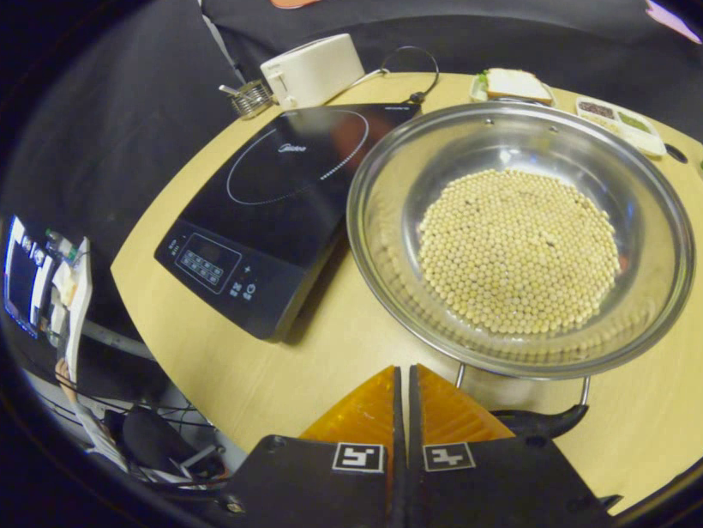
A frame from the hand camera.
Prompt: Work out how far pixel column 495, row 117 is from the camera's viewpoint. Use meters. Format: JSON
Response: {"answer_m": 0.22}

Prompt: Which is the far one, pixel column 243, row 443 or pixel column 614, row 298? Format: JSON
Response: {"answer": "pixel column 243, row 443"}

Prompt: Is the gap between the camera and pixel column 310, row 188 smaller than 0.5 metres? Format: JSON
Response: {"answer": true}

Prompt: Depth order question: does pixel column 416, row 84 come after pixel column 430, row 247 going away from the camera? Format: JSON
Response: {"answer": true}

